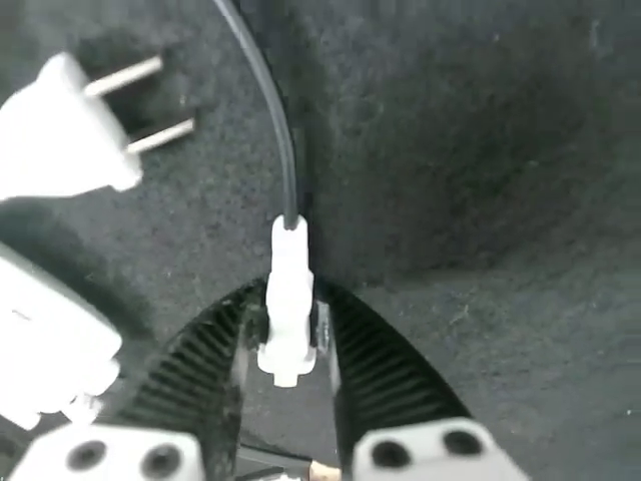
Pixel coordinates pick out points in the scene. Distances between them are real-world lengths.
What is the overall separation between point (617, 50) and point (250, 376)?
0.14m

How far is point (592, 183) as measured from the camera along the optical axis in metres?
0.10

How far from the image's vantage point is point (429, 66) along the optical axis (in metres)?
0.08

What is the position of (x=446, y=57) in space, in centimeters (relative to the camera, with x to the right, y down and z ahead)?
(2.3, -3.1, 8.1)

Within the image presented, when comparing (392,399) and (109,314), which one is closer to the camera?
(392,399)

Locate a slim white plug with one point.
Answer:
(286,330)

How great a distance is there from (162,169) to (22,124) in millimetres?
27

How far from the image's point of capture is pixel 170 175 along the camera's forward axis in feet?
0.34

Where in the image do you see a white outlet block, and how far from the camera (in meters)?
(40, 351), 0.132 meters

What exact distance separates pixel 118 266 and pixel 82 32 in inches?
2.55

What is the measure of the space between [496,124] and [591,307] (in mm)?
72

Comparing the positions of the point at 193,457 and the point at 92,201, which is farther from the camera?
the point at 92,201

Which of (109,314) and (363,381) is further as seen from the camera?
(109,314)

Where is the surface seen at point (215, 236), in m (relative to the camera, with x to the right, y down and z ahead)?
(-0.025, 0.001, 0.116)

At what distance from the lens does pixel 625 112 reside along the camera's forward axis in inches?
3.44

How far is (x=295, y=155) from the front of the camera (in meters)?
0.10

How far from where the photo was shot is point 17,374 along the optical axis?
13.7cm

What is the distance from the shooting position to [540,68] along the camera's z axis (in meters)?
0.08

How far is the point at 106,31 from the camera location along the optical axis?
8.0 centimetres
